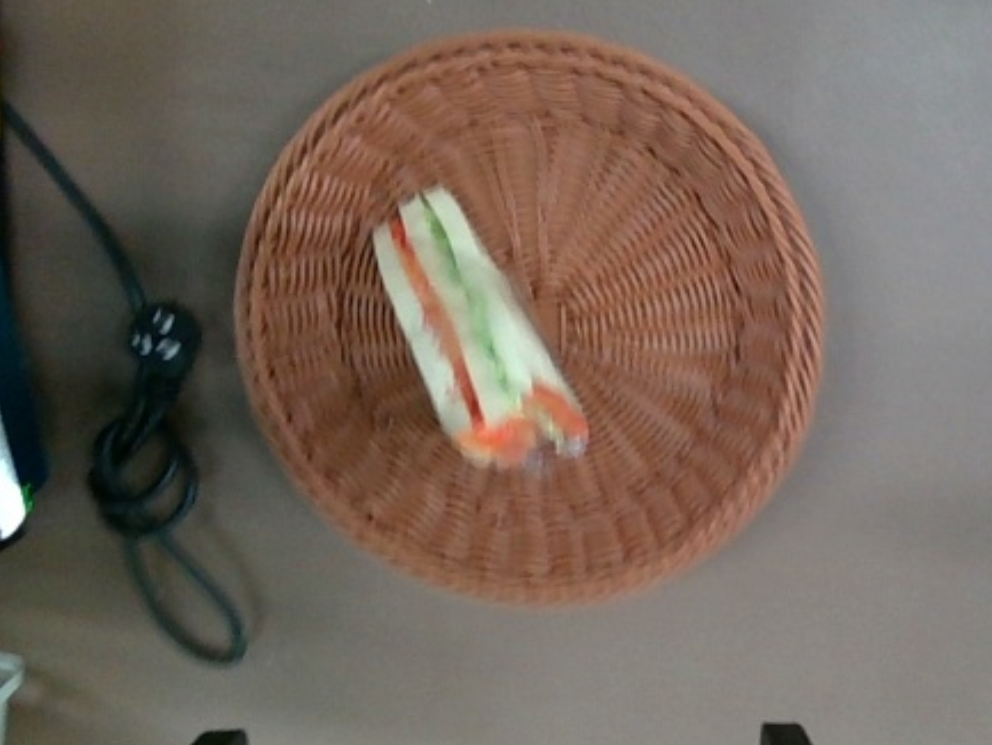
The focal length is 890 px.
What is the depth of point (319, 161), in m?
0.43
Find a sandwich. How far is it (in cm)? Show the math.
Pixel: (479, 351)
Edges: (419, 370), (521, 309)
Size in pixels = sqrt((521 - 419)**2 + (370 - 309)**2) = 119 px
Real size ~ 5.5 cm
Distance = focal length * real size / size in pixels = 890 * 5.5 / 119 = 41.1 cm
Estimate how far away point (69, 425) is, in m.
0.52
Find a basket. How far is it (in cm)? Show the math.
Pixel: (672, 248)
Edges: (234, 318), (821, 318)
Size in pixels = 821 - 234 = 587 px
Real size ~ 29.6 cm
Distance = focal length * real size / size in pixels = 890 * 29.6 / 587 = 44.9 cm
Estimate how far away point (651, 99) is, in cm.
42.9
